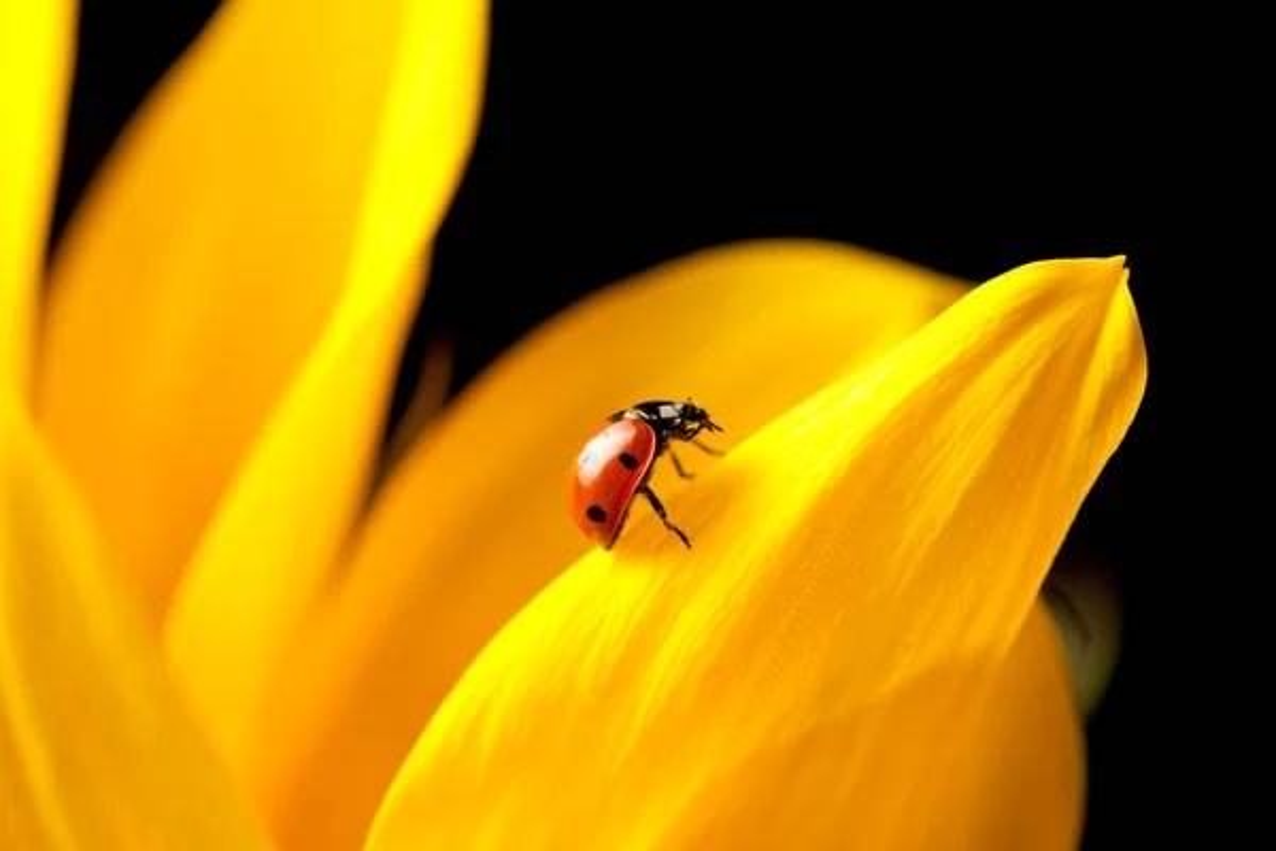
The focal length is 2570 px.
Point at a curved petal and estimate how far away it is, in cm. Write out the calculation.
Pixel: (794, 586)
Edge pixels: (379, 847), (1138, 337)
Span in the image = sqrt((1138 - 379)^2 + (847 - 337)^2) = 914 px
Real span ≈ 3.6 cm
Distance from the camera = focal length * real span / span in the image = 2570 * 3.6 / 914 = 10.1 cm
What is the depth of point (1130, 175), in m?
0.15
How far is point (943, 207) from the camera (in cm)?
14.9
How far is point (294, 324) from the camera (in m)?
0.13
